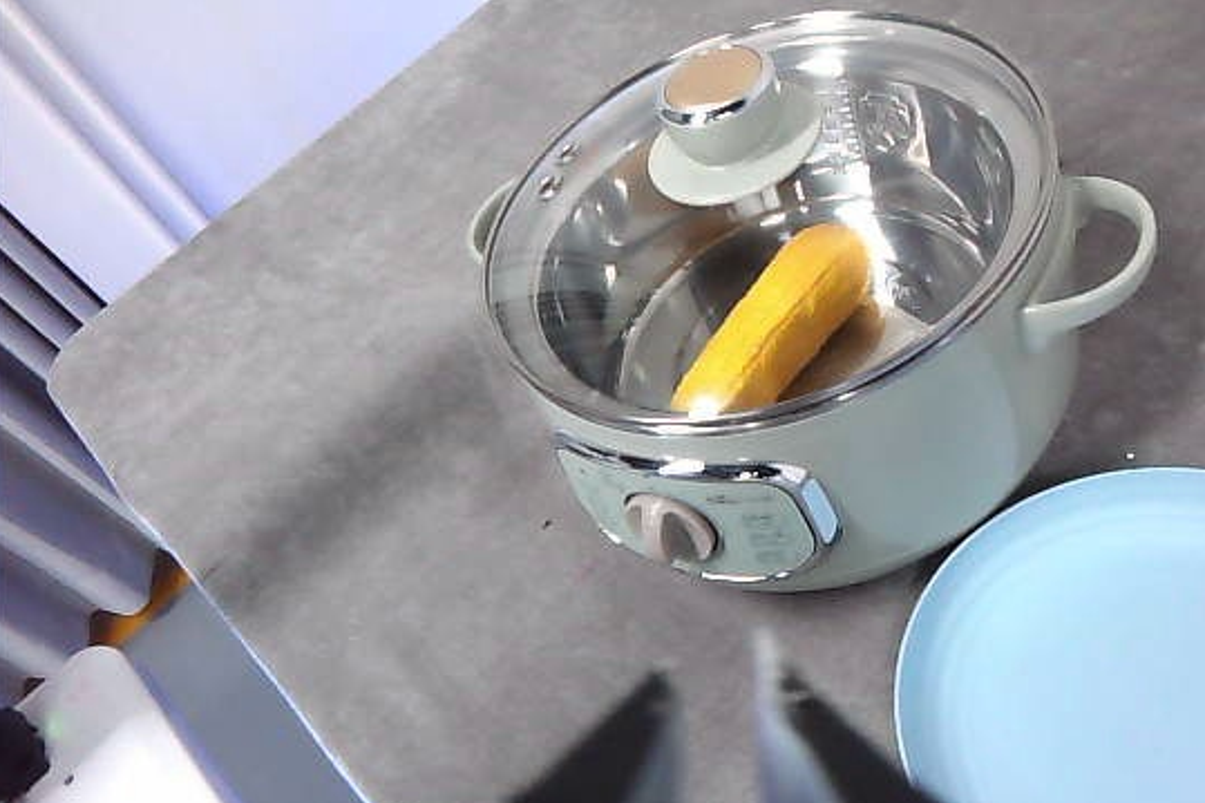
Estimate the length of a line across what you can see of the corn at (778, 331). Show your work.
Real span: about 4.0 cm
Edges: (741, 302), (811, 357)
Span in pixels = sqrt((811 - 741)^2 + (357 - 302)^2) = 89 px
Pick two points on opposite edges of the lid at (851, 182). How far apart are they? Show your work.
Real span: about 23.5 cm
Edges: (509, 346), (1036, 95)
Span in pixels = sqrt((1036 - 509)^2 + (346 - 95)^2) = 584 px
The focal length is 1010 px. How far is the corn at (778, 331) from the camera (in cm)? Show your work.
Depth = focal length * real span / span in pixels = 1010 * 4.0 / 89 = 45.4 cm
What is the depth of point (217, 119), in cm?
133.2
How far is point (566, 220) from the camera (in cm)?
48.2
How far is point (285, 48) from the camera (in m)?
1.301
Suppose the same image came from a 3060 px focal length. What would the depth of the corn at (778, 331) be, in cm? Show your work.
Depth = focal length * real span / span in pixels = 3060 * 4.0 / 89 = 137.5 cm
